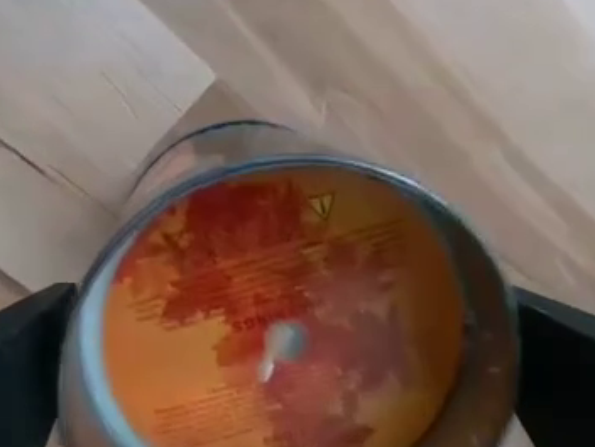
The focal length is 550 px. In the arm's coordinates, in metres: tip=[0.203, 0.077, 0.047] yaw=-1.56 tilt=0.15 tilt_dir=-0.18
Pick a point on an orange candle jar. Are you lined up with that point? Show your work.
Orange candle jar: at (278, 325)
Spot straight below the gripper: (293, 302)
Error right in the image ≈ -0.003 m
Error up in the image ≈ -0.001 m
Image right, in the arm's axes = (cos(yaw), sin(yaw)) = (cos(-1.56), sin(-1.56)) = (0.011, -1.000)
Image up, in the arm's axes = (-sin(yaw), cos(yaw)) = (1.000, 0.011)
Move = error right × image right + error up × image up = -0.003 × (0.011, -1.000) + (-0.001) × (1.000, 0.011) = (-0.001, 0.003) m
New position = tip + move = (0.203, 0.077) + (-0.001, 0.003) = (0.202, 0.080) m
Length of the move = √((-0.001)² + 0.003²) = 0.003 m
Lined up (within 0.02 m)? 0.003 < 0.02, so yes
